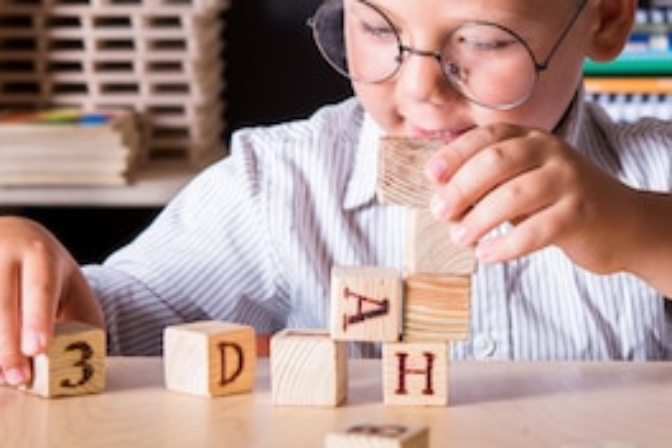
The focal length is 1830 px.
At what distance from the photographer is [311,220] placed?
1.62m

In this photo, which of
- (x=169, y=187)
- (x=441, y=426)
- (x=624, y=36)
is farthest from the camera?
(x=169, y=187)

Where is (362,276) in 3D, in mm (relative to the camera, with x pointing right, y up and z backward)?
(16, -30, -1063)

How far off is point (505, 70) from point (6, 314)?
425mm

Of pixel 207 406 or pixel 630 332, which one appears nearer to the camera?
pixel 207 406

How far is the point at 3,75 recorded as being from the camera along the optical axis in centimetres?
251

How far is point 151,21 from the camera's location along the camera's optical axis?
2.49 metres

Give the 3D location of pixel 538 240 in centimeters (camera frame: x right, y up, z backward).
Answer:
(12, -1, -109)

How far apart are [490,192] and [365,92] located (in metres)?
0.32

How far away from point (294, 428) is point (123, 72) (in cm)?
154

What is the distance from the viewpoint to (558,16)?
142cm

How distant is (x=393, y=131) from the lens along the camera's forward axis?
1392mm

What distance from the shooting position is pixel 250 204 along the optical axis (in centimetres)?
163

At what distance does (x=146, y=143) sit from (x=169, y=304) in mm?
975

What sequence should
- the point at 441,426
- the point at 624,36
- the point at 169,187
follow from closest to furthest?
1. the point at 441,426
2. the point at 624,36
3. the point at 169,187

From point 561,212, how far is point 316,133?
583 mm

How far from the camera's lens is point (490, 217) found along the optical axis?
1061 millimetres

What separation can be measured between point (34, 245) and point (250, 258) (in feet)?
1.33

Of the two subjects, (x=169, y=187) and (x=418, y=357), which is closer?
(x=418, y=357)

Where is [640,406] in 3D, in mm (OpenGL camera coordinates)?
(178, -106, -1065)

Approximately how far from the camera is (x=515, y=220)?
1.09m

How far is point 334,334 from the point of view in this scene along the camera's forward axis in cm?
106
